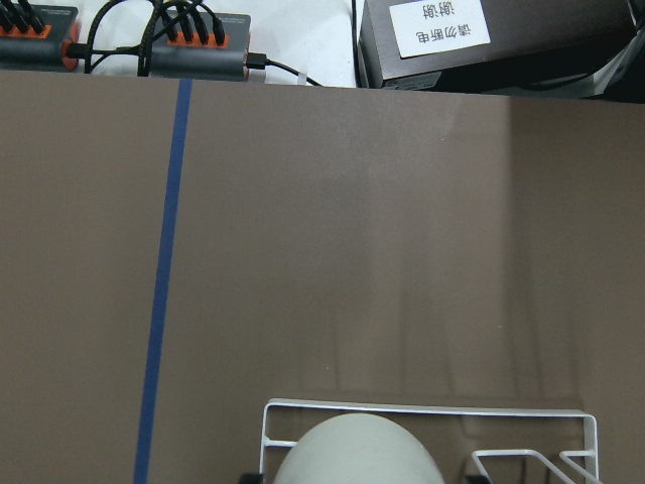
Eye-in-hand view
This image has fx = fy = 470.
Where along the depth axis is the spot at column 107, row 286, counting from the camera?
34.3 centimeters.
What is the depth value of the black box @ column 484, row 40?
40.4 centimeters.
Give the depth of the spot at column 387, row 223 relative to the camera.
34.9 centimeters.
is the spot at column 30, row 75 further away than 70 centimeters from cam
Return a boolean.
False
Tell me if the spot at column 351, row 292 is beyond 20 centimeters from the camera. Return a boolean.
True
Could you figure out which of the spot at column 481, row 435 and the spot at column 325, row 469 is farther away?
The spot at column 481, row 435.
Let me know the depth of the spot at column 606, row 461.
32.8 centimeters.
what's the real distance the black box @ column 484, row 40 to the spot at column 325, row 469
38.0 centimeters.
